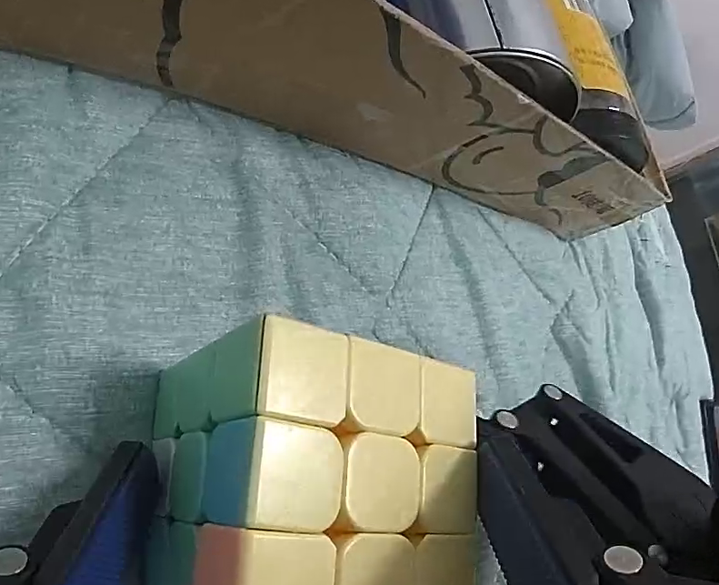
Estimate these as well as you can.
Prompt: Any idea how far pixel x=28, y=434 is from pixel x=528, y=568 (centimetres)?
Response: ~11.5 centimetres

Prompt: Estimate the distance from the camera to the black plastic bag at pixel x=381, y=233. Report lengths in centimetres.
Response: not in frame

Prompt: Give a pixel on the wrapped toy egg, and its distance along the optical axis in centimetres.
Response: not in view

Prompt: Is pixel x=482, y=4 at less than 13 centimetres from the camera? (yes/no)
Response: no

